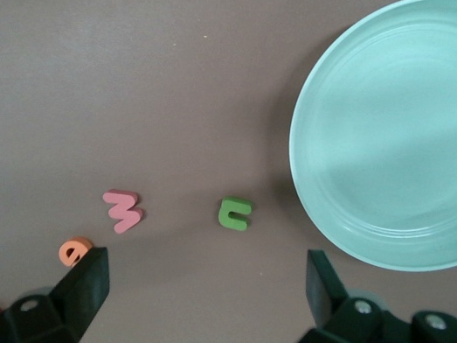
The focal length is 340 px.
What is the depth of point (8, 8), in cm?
25.1
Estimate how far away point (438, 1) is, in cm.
22.1
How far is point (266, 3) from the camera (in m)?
0.245
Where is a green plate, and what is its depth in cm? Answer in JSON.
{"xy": [405, 134], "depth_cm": 25.5}
